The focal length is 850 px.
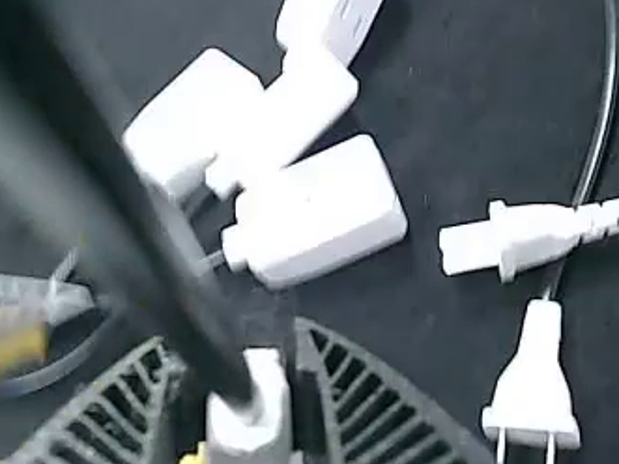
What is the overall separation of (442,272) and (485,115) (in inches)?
2.32

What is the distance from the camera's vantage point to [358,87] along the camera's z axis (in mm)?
303

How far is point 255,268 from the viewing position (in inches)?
10.51

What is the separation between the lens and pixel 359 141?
26.5cm

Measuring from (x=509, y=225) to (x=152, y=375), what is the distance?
145 mm

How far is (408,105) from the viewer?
0.292 m

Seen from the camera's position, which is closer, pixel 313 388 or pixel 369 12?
pixel 313 388

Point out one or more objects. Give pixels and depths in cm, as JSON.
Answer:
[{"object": "socket", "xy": [313, 214], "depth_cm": 25.9}, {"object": "plug", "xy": [247, 455], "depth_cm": 11.6}]

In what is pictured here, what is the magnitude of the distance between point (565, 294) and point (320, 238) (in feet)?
0.239

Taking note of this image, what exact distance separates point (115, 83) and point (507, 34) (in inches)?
6.14

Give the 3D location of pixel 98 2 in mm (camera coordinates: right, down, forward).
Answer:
(-93, -101, 374)

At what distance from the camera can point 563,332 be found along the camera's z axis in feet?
0.774

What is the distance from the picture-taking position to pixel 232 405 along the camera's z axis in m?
0.116

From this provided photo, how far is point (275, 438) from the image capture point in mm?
117

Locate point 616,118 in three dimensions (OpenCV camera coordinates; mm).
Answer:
(95, -35, 265)

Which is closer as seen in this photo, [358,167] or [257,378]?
[257,378]

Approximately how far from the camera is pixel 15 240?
31.8cm

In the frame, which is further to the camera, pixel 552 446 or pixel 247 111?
pixel 247 111
